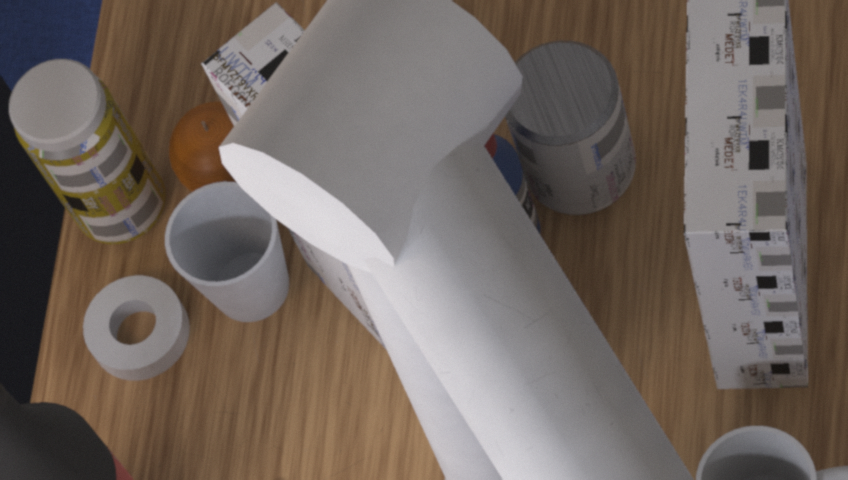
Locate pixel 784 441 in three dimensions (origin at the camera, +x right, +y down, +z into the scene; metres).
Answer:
(0.213, 0.119, 1.586)

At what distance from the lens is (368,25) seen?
1.066 m

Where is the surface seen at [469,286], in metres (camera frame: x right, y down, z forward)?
(0.018, 0.019, 1.069)

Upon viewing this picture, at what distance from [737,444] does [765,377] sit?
7.8 centimetres

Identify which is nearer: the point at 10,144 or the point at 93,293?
the point at 93,293

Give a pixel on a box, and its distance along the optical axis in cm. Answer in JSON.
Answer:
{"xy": [747, 191], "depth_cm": 148.2}

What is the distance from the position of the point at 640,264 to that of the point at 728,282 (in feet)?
0.656

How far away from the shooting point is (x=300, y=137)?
105.0 centimetres

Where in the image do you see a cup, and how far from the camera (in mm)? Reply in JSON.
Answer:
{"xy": [227, 249], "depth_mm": 1772}

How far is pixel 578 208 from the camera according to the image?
174.1 cm

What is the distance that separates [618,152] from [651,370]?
140 mm

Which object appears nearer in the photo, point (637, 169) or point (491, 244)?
point (491, 244)

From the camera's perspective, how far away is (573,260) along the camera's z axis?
5.716 ft

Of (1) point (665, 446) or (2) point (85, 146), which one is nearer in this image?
(1) point (665, 446)

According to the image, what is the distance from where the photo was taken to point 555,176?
1702mm

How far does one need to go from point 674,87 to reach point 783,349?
0.778ft

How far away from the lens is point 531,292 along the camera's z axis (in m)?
1.075

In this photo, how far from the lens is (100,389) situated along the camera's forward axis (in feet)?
5.787

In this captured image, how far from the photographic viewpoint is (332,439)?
5.641 feet
